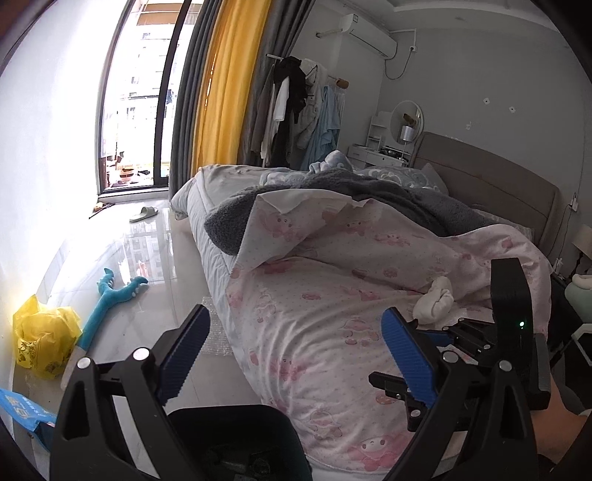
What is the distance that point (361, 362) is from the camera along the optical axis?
9.70 inches

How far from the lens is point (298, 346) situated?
0.961 ft

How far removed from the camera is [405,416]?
0.175 m

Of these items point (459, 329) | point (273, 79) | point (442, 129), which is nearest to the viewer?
point (459, 329)

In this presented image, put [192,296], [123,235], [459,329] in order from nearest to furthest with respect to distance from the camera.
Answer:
[459,329] → [192,296] → [123,235]

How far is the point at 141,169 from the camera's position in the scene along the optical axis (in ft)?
6.672

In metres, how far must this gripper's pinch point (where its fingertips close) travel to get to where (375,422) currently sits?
0.186

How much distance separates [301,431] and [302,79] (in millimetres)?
2070

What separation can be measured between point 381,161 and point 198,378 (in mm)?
2400

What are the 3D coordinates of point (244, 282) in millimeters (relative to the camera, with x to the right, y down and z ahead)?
(-95, 70, 423)

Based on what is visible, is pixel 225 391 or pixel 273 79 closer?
pixel 225 391

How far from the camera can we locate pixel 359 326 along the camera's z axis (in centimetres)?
29.7

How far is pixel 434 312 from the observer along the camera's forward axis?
0.289 metres

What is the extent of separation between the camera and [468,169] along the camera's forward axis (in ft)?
4.930

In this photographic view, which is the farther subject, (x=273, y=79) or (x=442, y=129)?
(x=442, y=129)

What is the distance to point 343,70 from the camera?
1948 millimetres

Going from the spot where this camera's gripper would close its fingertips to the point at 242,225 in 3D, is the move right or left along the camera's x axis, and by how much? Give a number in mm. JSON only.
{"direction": "left", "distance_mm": 87}

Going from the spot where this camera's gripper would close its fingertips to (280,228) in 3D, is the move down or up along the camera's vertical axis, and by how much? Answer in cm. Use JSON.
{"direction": "up", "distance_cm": 6.3}

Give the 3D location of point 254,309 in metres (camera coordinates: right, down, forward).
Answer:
(-0.068, 0.111, 0.378)

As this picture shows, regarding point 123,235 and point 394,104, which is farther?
point 394,104

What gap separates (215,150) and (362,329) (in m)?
1.820

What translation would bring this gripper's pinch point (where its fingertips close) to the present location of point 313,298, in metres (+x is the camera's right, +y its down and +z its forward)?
(0.030, 0.047, 0.218)

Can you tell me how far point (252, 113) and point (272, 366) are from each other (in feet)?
6.238

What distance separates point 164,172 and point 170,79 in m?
0.916

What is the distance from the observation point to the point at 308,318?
1.032ft

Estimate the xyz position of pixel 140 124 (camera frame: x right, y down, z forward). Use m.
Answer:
(-1.497, -1.177, 1.616)

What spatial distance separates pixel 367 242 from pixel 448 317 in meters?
0.211
